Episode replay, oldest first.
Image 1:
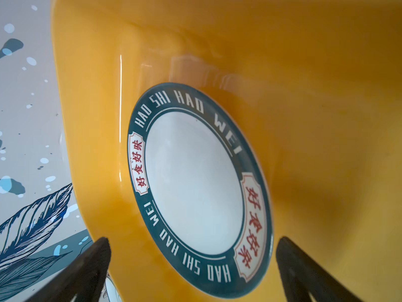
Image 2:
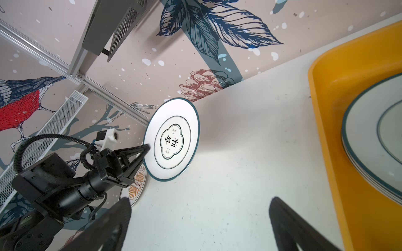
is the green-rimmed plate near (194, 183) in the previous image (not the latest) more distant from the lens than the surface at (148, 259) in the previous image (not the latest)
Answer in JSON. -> {"answer": false}
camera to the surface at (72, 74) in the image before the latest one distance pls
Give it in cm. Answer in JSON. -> {"answer_cm": 17.0}
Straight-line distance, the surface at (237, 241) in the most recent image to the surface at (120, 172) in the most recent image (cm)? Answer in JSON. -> {"answer_cm": 27.4}
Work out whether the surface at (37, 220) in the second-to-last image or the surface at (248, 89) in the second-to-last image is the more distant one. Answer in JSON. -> {"answer": "surface at (37, 220) in the second-to-last image"}
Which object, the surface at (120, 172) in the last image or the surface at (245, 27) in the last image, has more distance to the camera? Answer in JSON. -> {"answer": "surface at (245, 27) in the last image"}
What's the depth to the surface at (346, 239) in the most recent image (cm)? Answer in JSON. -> {"answer_cm": 14.9}
